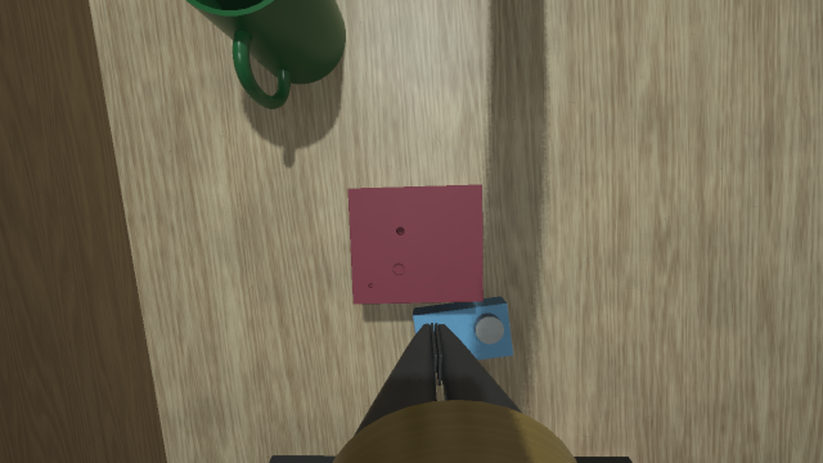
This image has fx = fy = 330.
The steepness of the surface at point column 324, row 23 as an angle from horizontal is 90 degrees.
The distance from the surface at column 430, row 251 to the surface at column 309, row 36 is 7.1 in.
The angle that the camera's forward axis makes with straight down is 6 degrees.
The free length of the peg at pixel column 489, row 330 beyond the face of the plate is 0.4 in.
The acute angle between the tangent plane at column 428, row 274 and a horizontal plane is 0 degrees.
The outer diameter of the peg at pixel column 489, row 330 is 1.0 in.
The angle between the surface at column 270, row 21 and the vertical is 0 degrees.
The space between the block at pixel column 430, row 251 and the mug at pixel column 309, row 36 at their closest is 3.3 in.
